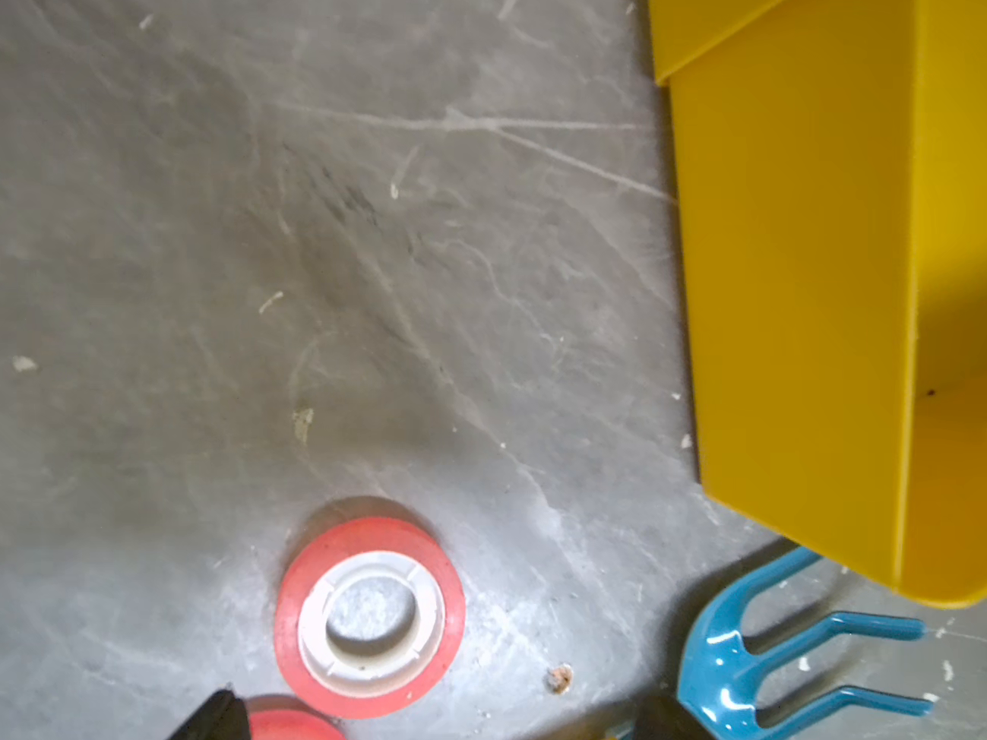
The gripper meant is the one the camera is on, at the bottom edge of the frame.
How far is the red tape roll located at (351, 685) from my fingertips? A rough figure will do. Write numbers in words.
Six centimetres
